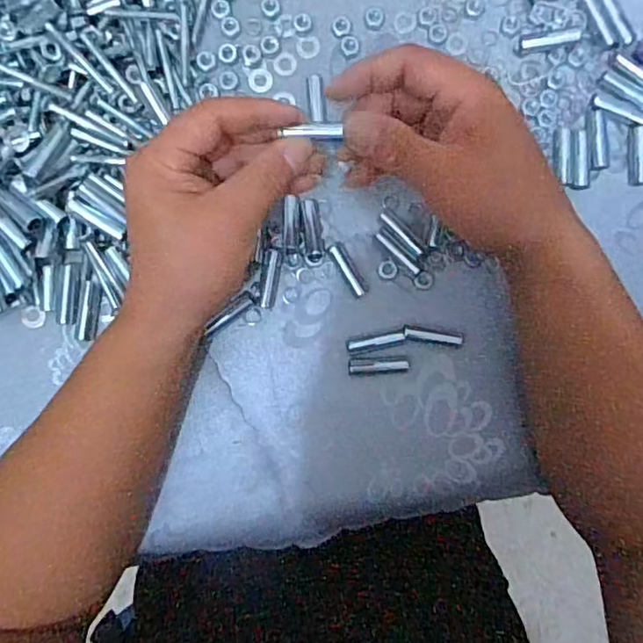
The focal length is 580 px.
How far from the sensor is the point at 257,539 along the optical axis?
0.390 meters

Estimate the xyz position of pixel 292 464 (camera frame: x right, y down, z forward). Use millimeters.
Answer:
(-20, 95, 387)

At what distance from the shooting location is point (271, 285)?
0.387 m

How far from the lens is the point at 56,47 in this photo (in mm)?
375

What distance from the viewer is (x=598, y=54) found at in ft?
1.329

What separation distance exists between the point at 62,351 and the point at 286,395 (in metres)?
0.150

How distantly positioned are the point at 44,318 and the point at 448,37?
33.4 cm

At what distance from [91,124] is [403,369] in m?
0.258

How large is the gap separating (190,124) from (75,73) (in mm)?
148

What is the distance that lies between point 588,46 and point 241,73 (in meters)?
0.241

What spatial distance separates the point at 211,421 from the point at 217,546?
86mm

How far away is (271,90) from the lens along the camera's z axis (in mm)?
402

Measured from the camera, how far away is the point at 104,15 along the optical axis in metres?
0.380

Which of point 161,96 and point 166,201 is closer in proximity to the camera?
point 166,201

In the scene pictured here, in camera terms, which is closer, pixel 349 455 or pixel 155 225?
pixel 155 225

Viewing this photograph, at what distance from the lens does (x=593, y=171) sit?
40.3 cm

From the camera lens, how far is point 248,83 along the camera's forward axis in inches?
15.75

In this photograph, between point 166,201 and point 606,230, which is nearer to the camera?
point 166,201

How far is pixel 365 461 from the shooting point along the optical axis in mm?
395

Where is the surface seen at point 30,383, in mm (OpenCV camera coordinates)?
(-192, 41, 385)

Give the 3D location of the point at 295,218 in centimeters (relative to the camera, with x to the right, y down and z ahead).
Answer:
(-1.7, -6.8, 38.6)
